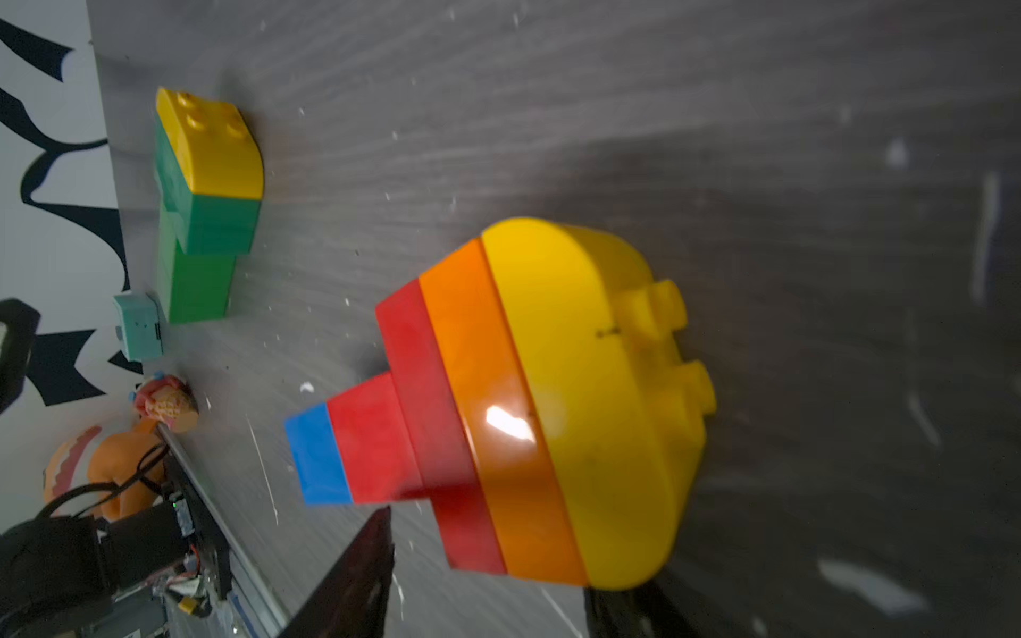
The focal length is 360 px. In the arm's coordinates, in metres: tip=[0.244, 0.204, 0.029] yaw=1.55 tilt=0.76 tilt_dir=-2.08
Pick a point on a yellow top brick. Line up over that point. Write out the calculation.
Yellow top brick: pixel (214, 147)
Where the gripper would land: (528, 497)
Offset right in the picture ≈ -0.169 m
Offset up in the picture ≈ 0.119 m
Picture right, in the arm's axes = (cos(yaw), sin(yaw)) = (cos(1.55), sin(1.55)) = (0.021, 1.000)
Picture up, in the arm's axes = (-sin(yaw), cos(yaw)) = (-1.000, 0.021)
Move = offset right × picture right + offset up × picture up = -0.169 × (0.021, 1.000) + 0.119 × (-1.000, 0.021) = (-0.123, -0.167) m
Goal = tip + move = (0.244, 0.204) + (-0.123, -0.167) = (0.121, 0.037) m
Distance to move = √((-0.123)² + (-0.167)²) = 0.207 m
Lined up already (within 0.02 m)? 0.207 ≥ 0.02, so no
